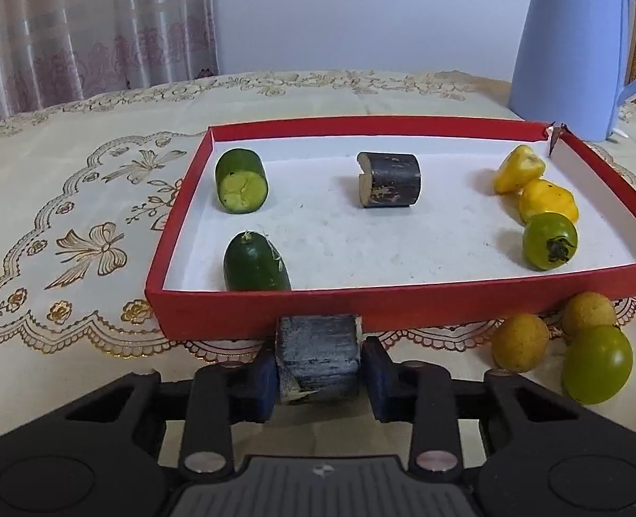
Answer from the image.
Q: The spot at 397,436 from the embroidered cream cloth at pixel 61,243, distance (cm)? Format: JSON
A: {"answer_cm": 24.4}
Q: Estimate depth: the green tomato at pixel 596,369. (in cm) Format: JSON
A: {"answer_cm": 13.0}
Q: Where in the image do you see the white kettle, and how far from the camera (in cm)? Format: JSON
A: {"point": null, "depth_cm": null}
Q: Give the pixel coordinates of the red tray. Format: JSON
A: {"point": [378, 306]}
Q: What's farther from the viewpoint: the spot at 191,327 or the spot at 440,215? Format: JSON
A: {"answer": "spot at 440,215"}
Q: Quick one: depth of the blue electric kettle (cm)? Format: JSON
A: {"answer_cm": 33.2}
